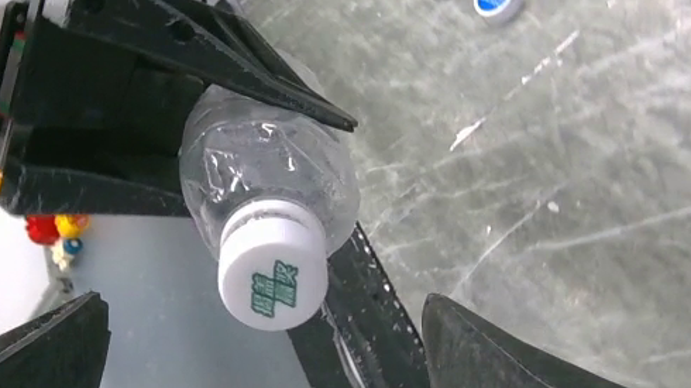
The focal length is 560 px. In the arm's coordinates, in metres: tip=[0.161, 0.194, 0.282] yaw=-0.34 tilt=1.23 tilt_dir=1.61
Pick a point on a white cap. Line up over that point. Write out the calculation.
White cap: at (272, 257)
Where the gripper would land: (265, 303)
Gap right in the image ~ 0.008 m
Gap up in the image ~ 0.011 m
Image right, in the arm's axes = (cos(yaw), sin(yaw)) = (cos(-0.34), sin(-0.34)) = (0.943, -0.333)
Image up, in the arm's axes = (-sin(yaw), cos(yaw)) = (0.333, 0.943)
Move = gap right * image right + gap up * image up = 0.008 * (0.943, -0.333) + 0.011 * (0.333, 0.943) = (0.011, 0.008) m
Goal = tip + move = (0.161, 0.194) + (0.011, 0.008) = (0.172, 0.202) m
Length of the move = sqrt(0.011**2 + 0.008**2) = 0.014 m
Already lined up (within 0.02 m)? 0.014 < 0.02, so yes
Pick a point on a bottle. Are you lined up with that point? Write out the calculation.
Bottle: at (270, 188)
Where the gripper would land: (265, 303)
Gap right in the image ~ -0.011 m
Gap up in the image ~ 0.036 m
Image right, in the arm's axes = (cos(yaw), sin(yaw)) = (cos(-0.34), sin(-0.34)) = (0.943, -0.333)
Image up, in the arm's axes = (-sin(yaw), cos(yaw)) = (0.333, 0.943)
Move = gap right * image right + gap up * image up = -0.011 * (0.943, -0.333) + 0.036 * (0.333, 0.943) = (0.002, 0.038) m
Goal = tip + move = (0.161, 0.194) + (0.002, 0.038) = (0.163, 0.232) m
Length of the move = sqrt(0.002**2 + 0.038**2) = 0.038 m
Lined up (within 0.02 m)? 0.038 >= 0.02, so no
